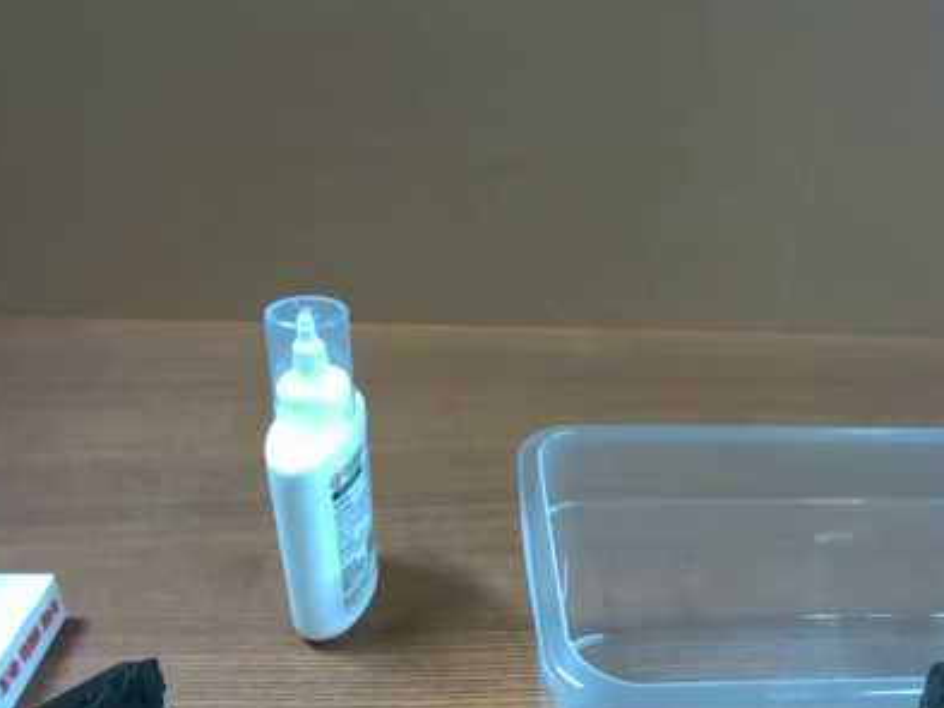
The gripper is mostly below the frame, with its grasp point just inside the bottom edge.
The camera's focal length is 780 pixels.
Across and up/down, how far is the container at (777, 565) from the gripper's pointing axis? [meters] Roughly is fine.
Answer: right 0.10 m and down 0.13 m
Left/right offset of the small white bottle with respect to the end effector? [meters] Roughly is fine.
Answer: left 0.08 m
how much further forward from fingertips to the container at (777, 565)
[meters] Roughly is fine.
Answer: roughly 0.21 m
